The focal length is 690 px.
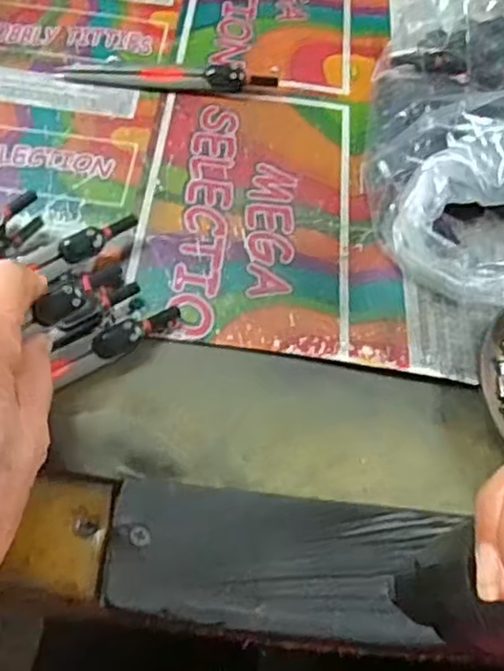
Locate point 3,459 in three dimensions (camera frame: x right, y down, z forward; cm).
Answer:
(-7.5, 3.8, 20.5)

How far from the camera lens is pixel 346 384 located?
1.046ft

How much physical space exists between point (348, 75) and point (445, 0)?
68 millimetres

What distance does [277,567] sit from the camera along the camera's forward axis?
0.263m

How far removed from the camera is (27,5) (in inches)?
17.32

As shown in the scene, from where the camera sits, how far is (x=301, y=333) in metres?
0.329

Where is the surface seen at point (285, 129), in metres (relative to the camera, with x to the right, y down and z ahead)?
(0.019, -0.120, 0.406)

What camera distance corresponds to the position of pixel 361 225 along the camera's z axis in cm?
37.1

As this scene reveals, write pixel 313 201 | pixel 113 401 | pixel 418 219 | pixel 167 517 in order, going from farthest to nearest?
pixel 313 201 > pixel 418 219 > pixel 113 401 > pixel 167 517

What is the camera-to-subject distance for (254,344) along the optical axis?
1.057 feet

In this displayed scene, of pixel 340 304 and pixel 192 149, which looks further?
pixel 192 149

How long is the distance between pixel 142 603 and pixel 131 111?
27.3 centimetres

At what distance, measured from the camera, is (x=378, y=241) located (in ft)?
1.196

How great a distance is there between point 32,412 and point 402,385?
167 millimetres

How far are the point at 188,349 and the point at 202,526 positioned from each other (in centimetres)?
8.4

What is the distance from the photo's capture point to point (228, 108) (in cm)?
40.7

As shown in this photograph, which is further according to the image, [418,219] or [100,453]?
[418,219]

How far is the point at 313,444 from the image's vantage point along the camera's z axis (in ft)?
0.991

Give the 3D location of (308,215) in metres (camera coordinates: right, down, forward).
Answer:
(0.030, -0.064, 0.371)

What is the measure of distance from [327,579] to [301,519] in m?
0.024

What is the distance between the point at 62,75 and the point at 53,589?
29.5 centimetres

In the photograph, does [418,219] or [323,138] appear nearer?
[418,219]

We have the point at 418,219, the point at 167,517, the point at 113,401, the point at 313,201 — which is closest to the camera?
the point at 167,517
